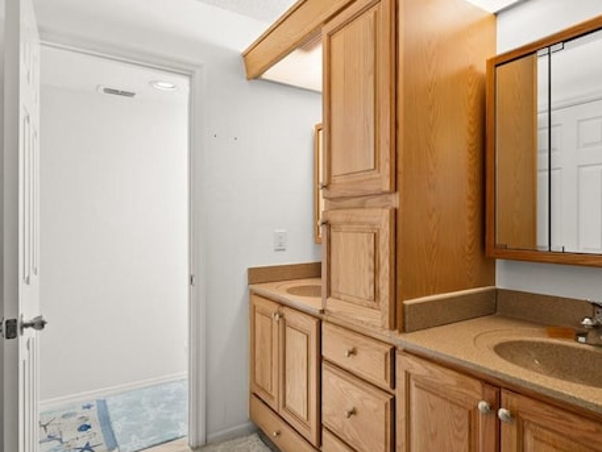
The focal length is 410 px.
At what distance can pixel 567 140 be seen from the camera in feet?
4.50

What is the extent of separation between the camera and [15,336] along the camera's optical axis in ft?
3.94

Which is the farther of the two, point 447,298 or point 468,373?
point 447,298

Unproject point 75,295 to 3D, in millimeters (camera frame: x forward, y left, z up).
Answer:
(3030, 1563, -491)

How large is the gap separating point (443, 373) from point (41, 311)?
277 centimetres

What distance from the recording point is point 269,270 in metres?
2.53

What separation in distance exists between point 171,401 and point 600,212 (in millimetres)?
2820

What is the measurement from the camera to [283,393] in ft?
6.71

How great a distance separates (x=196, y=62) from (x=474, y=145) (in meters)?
1.57

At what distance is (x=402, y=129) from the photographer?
4.40 feet

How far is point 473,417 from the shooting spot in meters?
1.07

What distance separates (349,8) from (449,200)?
830 millimetres

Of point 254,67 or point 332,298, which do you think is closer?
point 332,298

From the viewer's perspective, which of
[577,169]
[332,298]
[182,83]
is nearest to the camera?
[577,169]

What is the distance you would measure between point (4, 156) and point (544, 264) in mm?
1795

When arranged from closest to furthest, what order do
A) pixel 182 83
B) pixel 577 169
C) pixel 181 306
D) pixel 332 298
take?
1. pixel 577 169
2. pixel 332 298
3. pixel 182 83
4. pixel 181 306

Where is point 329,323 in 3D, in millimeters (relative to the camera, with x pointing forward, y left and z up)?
(1683, -126, -406)

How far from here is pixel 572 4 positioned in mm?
1370

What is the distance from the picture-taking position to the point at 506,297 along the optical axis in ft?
5.18

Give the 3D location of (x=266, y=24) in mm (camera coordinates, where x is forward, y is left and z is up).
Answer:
(2549, 201, 1244)

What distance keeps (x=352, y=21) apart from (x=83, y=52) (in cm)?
134

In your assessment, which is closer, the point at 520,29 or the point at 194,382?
the point at 520,29

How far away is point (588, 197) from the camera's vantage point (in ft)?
4.29
